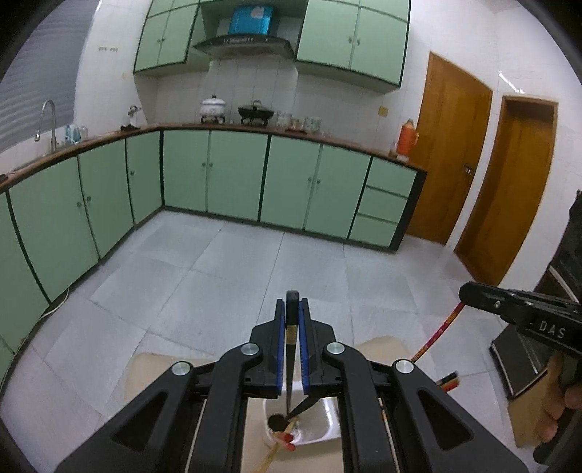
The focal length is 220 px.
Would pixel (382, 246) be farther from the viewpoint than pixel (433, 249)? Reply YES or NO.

NO

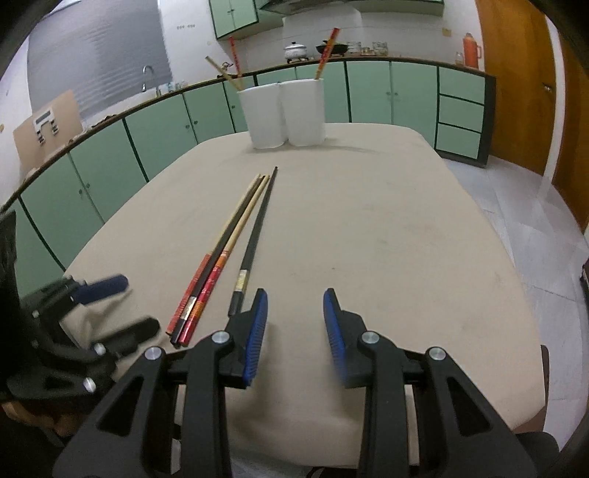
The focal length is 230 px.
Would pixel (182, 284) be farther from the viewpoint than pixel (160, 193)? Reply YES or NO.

NO

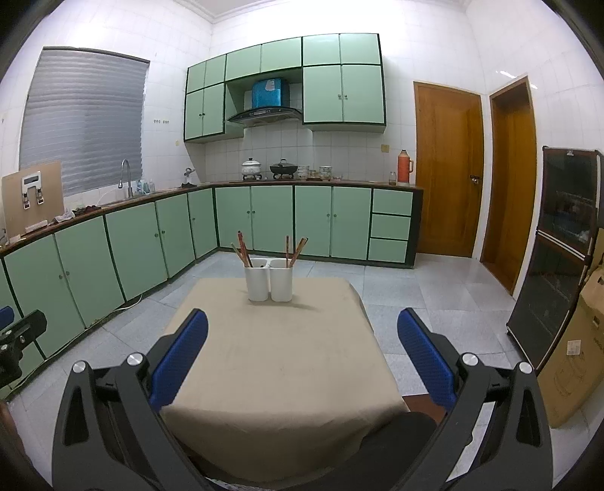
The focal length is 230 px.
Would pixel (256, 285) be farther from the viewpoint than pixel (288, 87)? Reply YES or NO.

NO

